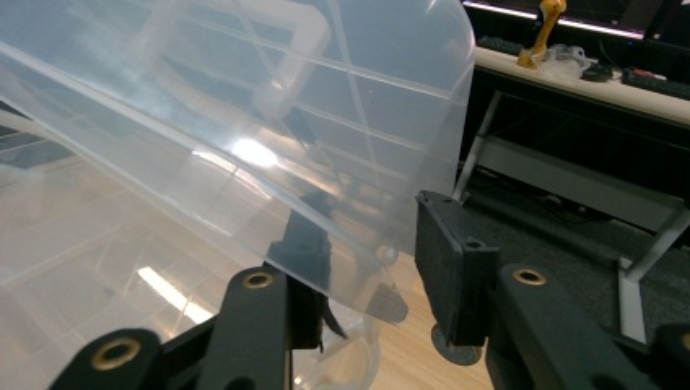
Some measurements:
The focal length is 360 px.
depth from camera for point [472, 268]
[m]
0.073 m.
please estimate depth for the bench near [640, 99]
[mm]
919 mm.
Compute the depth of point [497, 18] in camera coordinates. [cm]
136.1 cm.
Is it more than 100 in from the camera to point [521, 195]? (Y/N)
N.
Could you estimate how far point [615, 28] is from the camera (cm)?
113.9 cm.
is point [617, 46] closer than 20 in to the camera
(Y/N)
N.
